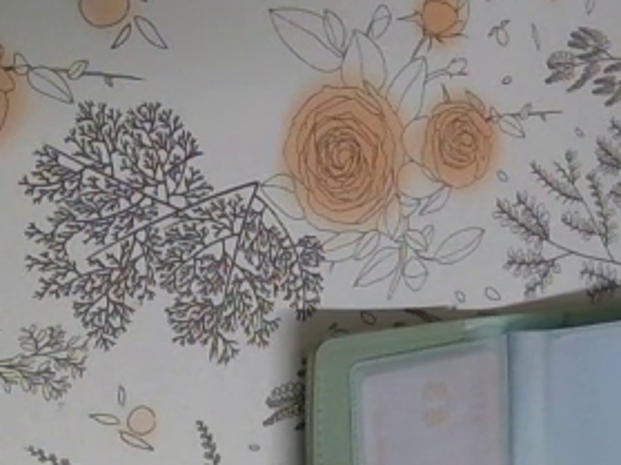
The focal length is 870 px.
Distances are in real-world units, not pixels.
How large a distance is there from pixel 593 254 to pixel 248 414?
0.138m

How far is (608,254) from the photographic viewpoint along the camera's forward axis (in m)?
0.303

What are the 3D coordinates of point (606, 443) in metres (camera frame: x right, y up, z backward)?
(0.094, -0.067, -0.282)

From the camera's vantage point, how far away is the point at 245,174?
0.745ft

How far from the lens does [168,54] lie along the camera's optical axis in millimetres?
214

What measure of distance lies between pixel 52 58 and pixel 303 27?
7.0 cm

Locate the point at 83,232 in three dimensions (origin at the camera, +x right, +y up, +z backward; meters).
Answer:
(-0.054, 0.000, -0.204)

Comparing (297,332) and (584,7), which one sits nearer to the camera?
(297,332)

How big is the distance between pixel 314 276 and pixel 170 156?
0.174 ft

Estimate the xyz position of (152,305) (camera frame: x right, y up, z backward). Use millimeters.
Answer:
(-39, -18, -214)

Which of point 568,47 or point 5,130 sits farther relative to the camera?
point 568,47

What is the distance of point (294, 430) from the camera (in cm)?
23.7

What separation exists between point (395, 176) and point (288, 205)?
0.037 m

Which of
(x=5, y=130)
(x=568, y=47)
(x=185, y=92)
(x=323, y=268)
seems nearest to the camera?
(x=5, y=130)

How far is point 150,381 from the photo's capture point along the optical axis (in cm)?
21.4

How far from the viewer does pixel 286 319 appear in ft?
0.769

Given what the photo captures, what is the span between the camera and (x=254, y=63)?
0.227 meters

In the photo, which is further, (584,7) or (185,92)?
(584,7)

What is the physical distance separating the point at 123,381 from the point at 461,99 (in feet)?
0.432

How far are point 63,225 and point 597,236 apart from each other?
0.184 meters

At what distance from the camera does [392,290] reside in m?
0.253

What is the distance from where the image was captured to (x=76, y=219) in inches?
7.99

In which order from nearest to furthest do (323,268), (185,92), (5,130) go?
(5,130) → (185,92) → (323,268)
